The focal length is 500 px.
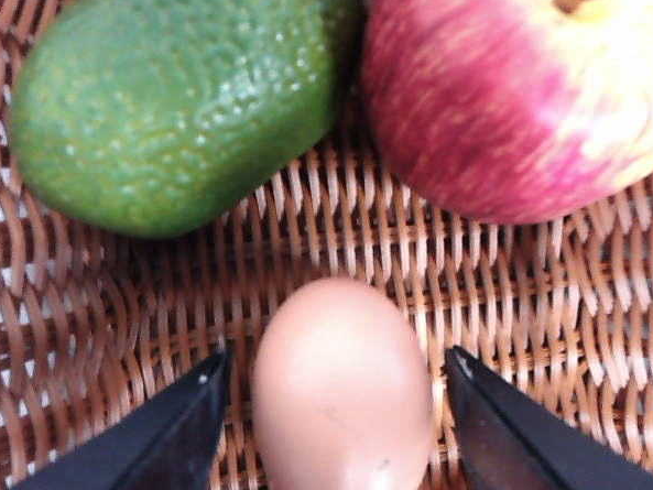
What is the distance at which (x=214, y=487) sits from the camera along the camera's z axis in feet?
0.47

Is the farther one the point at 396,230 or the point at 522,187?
the point at 396,230

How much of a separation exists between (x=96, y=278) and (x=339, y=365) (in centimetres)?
6.8

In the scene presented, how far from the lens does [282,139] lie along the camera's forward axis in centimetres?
10.9

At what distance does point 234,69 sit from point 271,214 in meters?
0.06

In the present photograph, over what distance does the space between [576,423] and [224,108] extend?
13.5 centimetres

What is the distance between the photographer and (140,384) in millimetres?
141

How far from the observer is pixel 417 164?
10.2 centimetres

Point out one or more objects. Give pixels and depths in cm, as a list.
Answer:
- red-yellow apple (528,88): 8.0 cm
- egg (343,403): 10.8 cm
- green avocado (175,95): 9.2 cm
- basket (505,278): 14.8 cm

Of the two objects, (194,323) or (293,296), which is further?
(194,323)

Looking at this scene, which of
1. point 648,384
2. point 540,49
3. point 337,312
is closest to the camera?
point 540,49

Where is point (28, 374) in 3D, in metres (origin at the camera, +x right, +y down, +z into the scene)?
(-0.065, 0.028, 0.112)

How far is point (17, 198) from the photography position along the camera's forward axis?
114mm

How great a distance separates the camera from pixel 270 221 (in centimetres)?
14.5

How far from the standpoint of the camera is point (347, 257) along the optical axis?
145 millimetres

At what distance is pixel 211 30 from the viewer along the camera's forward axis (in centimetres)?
9.1

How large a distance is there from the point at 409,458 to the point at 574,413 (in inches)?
2.69

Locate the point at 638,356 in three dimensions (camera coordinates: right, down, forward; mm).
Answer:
(85, 30, 134)
